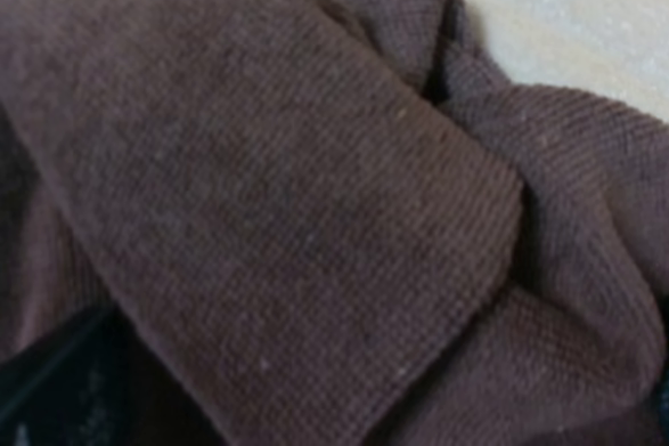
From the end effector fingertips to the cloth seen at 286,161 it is 47 millimetres.
